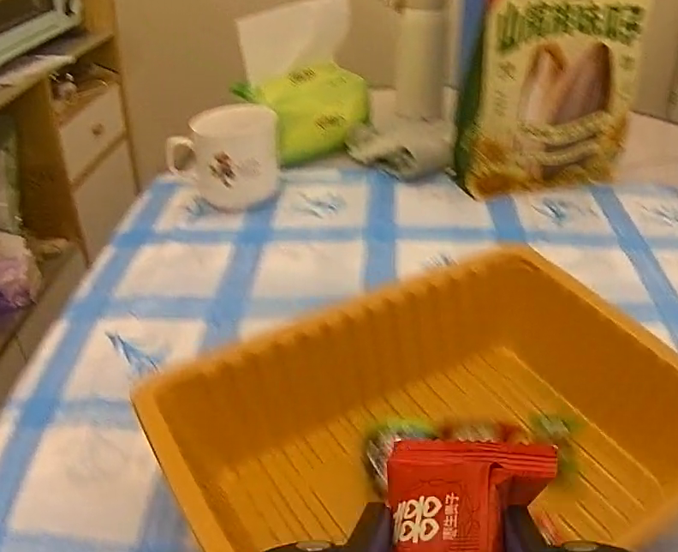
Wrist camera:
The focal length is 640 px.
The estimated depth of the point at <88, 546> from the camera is 31.2cm.
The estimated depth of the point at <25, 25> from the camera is 107.1cm.
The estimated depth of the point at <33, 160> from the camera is 112.6cm.
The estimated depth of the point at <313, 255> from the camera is 54.3cm.
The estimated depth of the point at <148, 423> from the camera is 30.2cm.
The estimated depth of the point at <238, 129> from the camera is 58.4cm.
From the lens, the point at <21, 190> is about 115.7cm away.
